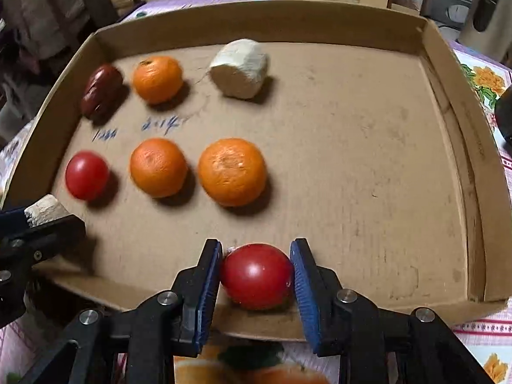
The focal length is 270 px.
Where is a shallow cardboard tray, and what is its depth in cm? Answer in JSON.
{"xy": [369, 127], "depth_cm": 15.4}
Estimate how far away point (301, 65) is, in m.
0.181
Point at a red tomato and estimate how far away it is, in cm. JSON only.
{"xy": [255, 272], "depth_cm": 10.0}
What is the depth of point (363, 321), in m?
0.064
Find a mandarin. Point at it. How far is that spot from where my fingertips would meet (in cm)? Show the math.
Where the fingertips would meet: at (256, 251), depth ≈ 12.9 cm
Mandarin: at (231, 168), depth ≈ 12.1 cm
Ahead = object depth - fingertip depth = 12.1 - 12.9 = -0.8 cm
Right of the fingertips ≈ -1.2 cm
Down from the fingertips ≈ -4.1 cm
Distance = √(ahead² + right² + down²) = √((-0.8)² + (-1.2)² + (-4.1)²) = 4.3 cm
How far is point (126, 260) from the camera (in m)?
0.135
